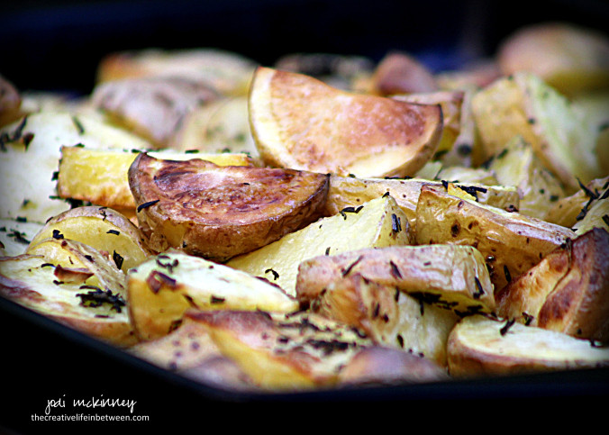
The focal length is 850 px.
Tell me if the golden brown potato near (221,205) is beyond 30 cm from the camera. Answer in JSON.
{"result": false}
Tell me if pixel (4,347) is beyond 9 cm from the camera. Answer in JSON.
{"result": true}
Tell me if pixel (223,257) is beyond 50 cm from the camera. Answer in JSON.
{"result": false}
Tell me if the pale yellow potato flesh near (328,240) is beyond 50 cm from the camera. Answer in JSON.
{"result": false}
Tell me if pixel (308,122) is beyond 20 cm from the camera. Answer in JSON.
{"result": true}
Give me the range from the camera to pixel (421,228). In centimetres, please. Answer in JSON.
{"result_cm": 22.0}
